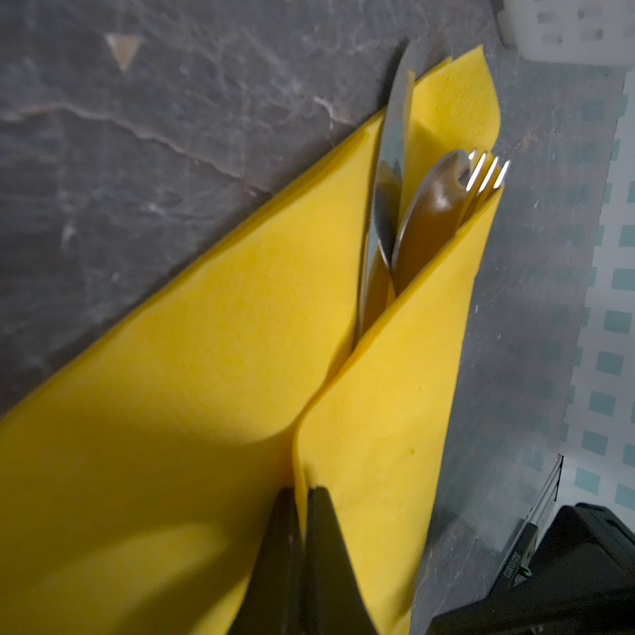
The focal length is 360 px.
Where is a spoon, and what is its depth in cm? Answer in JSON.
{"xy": [431, 209], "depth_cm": 11.8}
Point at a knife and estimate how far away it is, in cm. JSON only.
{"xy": [389, 181], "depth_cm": 10.5}
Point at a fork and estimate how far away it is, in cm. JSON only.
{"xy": [489, 171], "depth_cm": 13.8}
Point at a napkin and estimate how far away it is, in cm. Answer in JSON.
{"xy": [227, 357], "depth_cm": 7.5}
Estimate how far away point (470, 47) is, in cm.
14.2
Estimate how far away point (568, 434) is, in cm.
57.9
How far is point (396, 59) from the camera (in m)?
0.108
